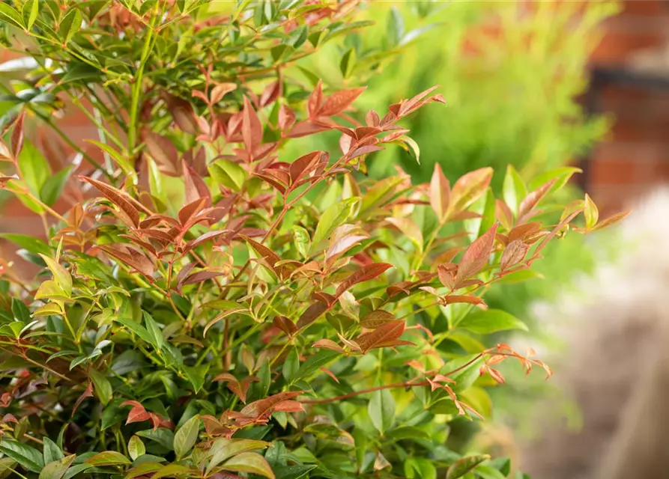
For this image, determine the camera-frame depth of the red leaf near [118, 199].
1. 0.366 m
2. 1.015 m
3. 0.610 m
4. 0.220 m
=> 3. 0.610 m
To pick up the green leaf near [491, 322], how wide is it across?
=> 0.016 m.
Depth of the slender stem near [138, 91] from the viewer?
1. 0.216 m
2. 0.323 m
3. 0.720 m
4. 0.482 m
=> 3. 0.720 m
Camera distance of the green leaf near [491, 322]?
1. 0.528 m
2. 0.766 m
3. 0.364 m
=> 2. 0.766 m
